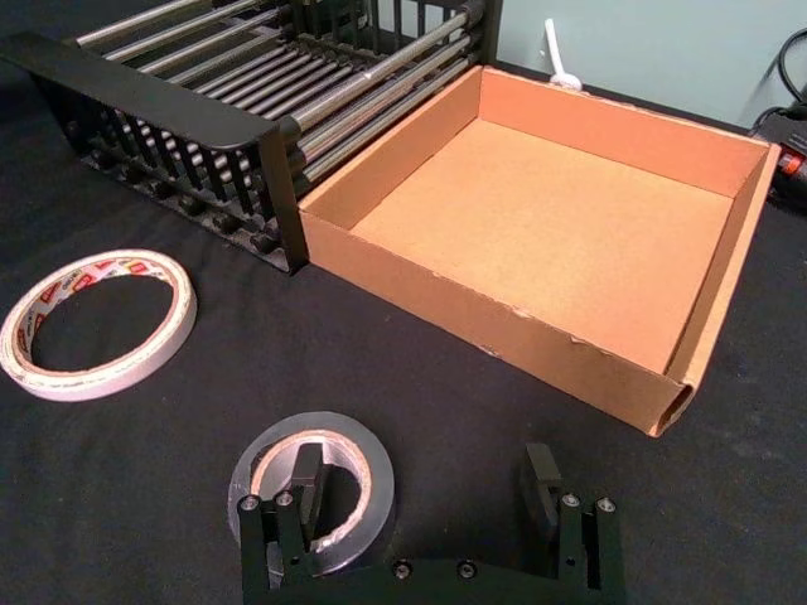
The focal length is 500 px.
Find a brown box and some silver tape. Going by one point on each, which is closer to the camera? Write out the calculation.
Brown box: pixel (481, 322), depth ≈ 22.9 cm
Silver tape: pixel (371, 479), depth ≈ 18.9 cm
Depths: 18.9 < 22.9
Answer: silver tape
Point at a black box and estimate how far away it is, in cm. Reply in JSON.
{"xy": [163, 107], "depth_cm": 22.9}
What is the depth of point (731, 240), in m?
0.25
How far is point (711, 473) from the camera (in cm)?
19.9
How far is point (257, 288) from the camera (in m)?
0.27
